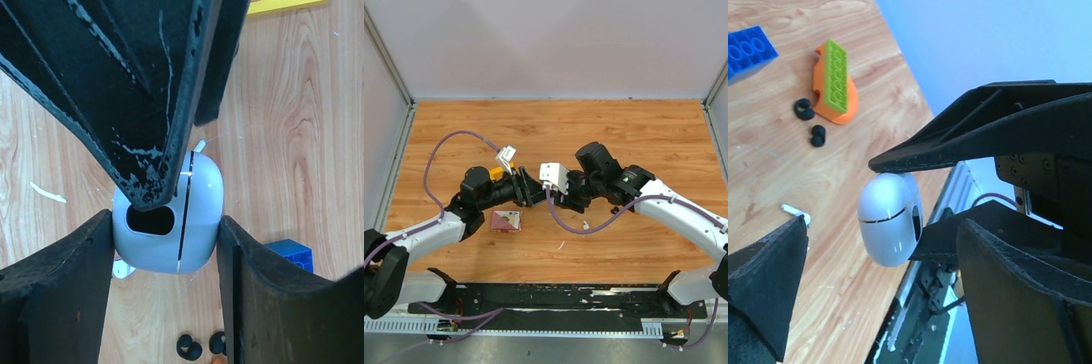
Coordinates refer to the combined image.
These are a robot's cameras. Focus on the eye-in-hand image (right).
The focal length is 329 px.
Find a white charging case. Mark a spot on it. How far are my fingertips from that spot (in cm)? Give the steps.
Where the fingertips would meet: at (881, 223), depth ≈ 14.9 cm
White charging case: at (889, 228), depth ≈ 14.9 cm
Ahead = object depth - fingertip depth = 14.9 - 14.9 = 0.0 cm
Right of the fingertips ≈ 0.4 cm
Down from the fingertips ≈ 0.2 cm
Distance = sqrt(ahead^2 + right^2 + down^2) = sqrt(0.0^2 + 0.4^2 + 0.2^2) = 0.4 cm
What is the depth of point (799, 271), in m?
0.137
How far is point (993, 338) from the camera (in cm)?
9.9
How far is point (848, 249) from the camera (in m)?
0.384
